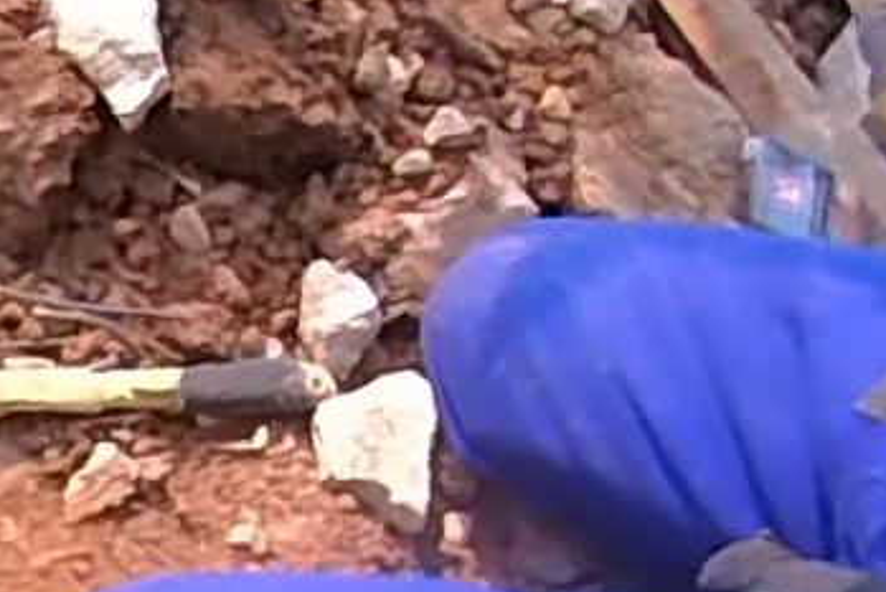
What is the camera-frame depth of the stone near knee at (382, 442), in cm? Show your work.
Edges: (405, 370), (405, 534)
Actual size across the view ≈ 8.7 cm
Apparent size = 534 − 370 = 164 px
Focal length ≈ 1510 px
Distance = focal length × actual size / apparent size = 1510 × 8.7 / 164 = 80.1 cm
